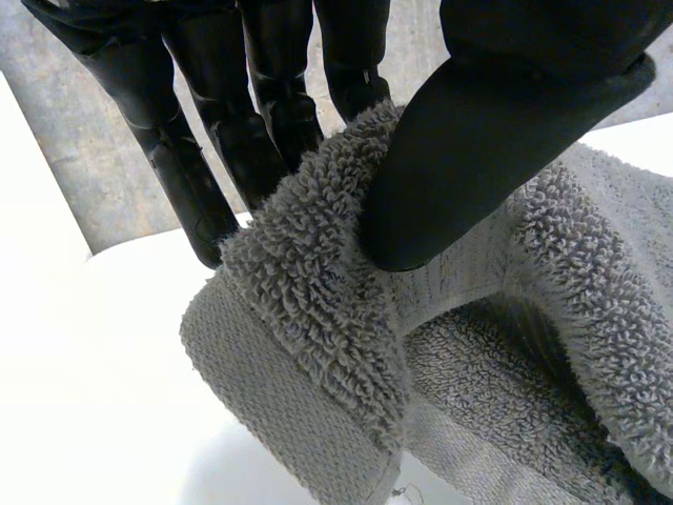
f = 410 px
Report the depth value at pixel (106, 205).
621 mm from the camera.

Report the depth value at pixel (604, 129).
691 mm from the camera.

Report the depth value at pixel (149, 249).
591 mm from the camera.

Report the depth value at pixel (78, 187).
604 mm from the camera.

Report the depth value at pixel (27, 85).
544 mm from the camera.

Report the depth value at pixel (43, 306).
478 mm from the camera.

